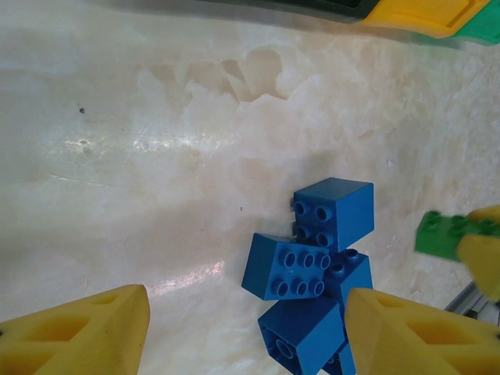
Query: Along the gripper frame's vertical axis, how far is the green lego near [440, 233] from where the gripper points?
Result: Down 4.9 cm.
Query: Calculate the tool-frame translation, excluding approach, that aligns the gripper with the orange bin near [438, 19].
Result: Right 12.8 cm and up 8.5 cm.
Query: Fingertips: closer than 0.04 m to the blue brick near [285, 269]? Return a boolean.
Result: False
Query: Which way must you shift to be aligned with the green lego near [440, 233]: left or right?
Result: Right.
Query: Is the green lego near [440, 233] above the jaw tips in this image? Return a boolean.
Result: True.
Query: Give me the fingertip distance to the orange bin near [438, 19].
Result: ~22.5 cm.
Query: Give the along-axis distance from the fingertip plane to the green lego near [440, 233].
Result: ~10.9 cm.
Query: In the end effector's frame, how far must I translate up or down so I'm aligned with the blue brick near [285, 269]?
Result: Down 3.9 cm.
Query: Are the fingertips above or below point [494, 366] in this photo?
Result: Above.
